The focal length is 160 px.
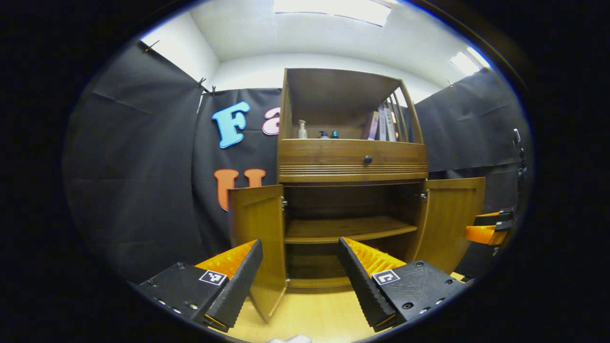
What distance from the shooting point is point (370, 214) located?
718 mm

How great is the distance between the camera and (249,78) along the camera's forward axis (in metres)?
0.96

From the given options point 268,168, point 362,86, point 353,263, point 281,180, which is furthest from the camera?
point 268,168

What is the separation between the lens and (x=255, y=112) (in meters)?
0.87

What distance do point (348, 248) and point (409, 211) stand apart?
60.3cm

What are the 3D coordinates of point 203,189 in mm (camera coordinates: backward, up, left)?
(-743, -114, 588)

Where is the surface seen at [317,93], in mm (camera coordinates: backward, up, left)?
(-669, 438, -60)

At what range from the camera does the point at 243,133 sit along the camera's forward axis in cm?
84.3

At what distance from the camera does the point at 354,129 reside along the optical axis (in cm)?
85.3

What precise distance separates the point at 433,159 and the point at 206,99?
1.74 metres

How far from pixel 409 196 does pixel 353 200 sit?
1.030 ft

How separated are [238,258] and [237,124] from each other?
912 mm

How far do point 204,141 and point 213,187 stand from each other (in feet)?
1.04

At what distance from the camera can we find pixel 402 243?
534mm

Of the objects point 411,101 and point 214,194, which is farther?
point 214,194

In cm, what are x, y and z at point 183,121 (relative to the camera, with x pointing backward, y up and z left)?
(-61.2, 31.6, 66.9)

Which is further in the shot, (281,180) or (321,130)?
(321,130)

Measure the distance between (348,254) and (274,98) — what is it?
1031mm

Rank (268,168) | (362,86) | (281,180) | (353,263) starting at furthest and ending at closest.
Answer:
(268,168) → (362,86) → (281,180) → (353,263)

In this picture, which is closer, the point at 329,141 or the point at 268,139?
the point at 329,141

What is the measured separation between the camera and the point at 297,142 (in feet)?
1.49

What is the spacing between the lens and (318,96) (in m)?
0.69

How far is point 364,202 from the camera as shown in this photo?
794 millimetres
